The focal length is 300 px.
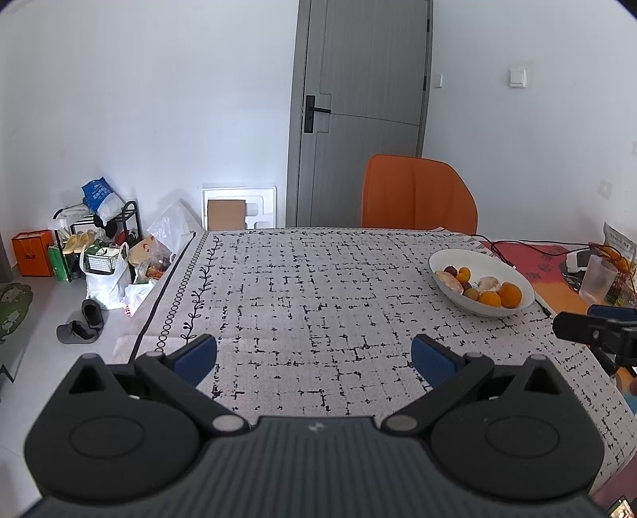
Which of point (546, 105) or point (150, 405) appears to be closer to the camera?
point (150, 405)

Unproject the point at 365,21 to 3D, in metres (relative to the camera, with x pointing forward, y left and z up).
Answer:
(1.348, -0.309, 1.511)

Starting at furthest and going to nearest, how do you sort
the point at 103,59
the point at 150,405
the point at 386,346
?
the point at 103,59, the point at 386,346, the point at 150,405

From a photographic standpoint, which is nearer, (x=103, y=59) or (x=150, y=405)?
(x=150, y=405)

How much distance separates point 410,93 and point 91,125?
2.107 meters

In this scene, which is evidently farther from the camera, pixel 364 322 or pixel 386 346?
pixel 364 322

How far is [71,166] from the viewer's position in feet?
4.696

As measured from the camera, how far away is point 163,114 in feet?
4.785

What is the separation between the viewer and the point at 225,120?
5.101ft

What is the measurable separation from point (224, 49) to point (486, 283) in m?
1.776

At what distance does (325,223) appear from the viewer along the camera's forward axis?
1.951 m

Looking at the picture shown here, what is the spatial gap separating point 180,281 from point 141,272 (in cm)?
131.9

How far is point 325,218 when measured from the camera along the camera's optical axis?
1935mm

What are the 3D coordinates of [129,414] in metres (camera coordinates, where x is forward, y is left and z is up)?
(0.053, 0.043, -0.035)

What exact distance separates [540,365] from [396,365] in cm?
26.4

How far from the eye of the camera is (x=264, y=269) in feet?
1.606

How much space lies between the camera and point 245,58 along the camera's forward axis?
1387 millimetres

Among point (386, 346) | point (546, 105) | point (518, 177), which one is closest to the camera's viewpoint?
point (386, 346)

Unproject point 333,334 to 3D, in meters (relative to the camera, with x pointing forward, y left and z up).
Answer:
(0.364, -0.022, -0.086)

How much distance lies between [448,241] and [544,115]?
2.630ft

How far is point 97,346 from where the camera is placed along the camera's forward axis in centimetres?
115.4

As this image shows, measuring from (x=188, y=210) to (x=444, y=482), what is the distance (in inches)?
73.43

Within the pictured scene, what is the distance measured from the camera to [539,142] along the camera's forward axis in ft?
2.795
